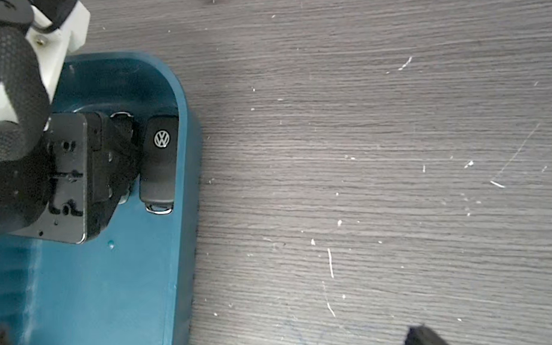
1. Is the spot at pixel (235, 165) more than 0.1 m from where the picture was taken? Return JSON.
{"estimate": true}
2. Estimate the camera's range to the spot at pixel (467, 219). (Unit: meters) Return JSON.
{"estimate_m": 0.275}
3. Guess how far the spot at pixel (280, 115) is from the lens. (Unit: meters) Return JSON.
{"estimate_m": 0.304}
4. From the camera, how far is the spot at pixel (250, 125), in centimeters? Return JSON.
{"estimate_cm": 30.8}
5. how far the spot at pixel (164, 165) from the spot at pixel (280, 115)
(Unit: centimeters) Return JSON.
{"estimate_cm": 9.3}
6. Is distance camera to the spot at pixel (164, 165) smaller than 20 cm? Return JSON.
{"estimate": false}
